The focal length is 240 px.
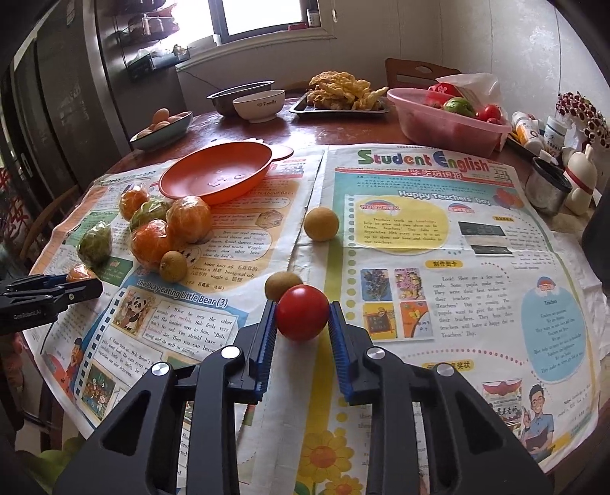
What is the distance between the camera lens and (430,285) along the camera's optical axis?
14.2 centimetres

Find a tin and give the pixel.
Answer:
(549,187)

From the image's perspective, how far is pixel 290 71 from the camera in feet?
3.293

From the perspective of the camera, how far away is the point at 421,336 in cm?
11.9

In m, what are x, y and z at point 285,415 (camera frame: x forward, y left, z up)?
(0.100, 0.009, -0.086)

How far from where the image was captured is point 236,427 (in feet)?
0.310

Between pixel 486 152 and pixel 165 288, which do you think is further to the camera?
pixel 486 152

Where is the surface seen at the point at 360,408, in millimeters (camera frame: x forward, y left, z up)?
(98, -30, -81)

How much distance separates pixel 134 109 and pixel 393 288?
117.4 centimetres

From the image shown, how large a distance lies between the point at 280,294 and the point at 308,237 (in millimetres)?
66

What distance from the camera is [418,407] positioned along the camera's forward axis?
0.094 m

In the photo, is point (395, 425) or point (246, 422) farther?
point (246, 422)

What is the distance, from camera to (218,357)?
71 mm

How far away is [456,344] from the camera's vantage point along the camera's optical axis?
0.363ft

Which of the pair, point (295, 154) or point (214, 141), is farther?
point (214, 141)

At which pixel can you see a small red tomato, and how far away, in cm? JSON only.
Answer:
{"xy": [302, 312], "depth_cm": 10.7}

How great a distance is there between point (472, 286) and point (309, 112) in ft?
1.341

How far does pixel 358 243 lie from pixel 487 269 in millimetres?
110

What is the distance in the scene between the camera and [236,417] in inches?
3.88
